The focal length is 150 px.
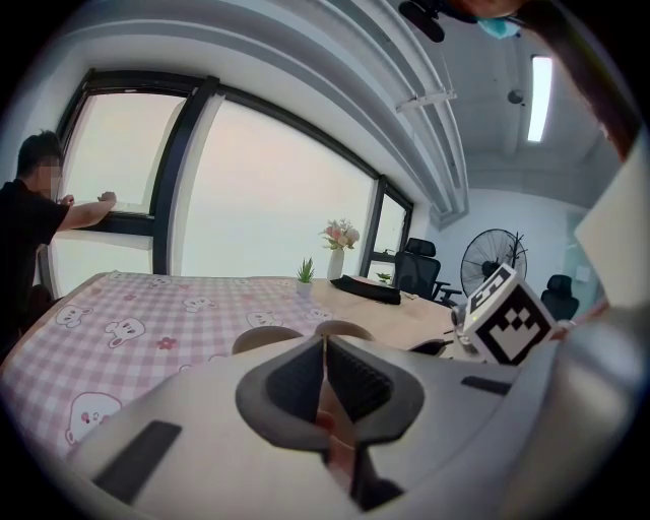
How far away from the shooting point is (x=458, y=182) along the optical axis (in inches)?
57.60

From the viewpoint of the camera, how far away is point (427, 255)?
1.527 m

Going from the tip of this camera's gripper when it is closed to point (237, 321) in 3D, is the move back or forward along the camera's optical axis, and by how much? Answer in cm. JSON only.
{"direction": "forward", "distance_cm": 19.5}

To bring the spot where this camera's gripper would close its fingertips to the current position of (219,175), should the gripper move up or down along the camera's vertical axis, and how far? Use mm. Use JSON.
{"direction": "up", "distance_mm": 555}

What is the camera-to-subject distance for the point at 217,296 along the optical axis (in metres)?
0.391

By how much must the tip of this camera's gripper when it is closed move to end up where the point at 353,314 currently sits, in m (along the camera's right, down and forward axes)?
(0.085, 0.121, 0.361)

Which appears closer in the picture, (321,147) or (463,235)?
(321,147)

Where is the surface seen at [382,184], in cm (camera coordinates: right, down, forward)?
(62.3, -82.1, 150.6)

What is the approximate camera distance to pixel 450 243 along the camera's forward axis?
2.473m

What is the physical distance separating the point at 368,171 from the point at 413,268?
114.3cm

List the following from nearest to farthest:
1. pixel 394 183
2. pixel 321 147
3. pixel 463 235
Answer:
pixel 321 147 → pixel 394 183 → pixel 463 235

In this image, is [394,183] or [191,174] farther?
[394,183]

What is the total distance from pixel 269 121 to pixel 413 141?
125.0 centimetres

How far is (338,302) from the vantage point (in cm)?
55.2

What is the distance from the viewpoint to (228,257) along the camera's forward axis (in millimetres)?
871

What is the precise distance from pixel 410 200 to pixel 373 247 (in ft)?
3.665

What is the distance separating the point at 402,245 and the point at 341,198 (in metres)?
1.377

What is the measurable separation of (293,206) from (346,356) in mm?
1111

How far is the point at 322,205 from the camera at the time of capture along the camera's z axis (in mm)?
1221

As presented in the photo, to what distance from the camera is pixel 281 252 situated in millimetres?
1093

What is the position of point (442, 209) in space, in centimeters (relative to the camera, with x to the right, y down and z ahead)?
(230.3, -98.8, 249.9)

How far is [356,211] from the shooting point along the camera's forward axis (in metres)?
1.489

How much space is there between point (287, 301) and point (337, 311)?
0.162 m

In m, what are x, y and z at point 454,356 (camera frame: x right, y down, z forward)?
(0.127, 0.095, 0.108)

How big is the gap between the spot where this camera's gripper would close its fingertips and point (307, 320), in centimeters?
29.7

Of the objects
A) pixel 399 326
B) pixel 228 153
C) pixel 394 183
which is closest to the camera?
pixel 399 326

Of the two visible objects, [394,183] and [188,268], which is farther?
[394,183]
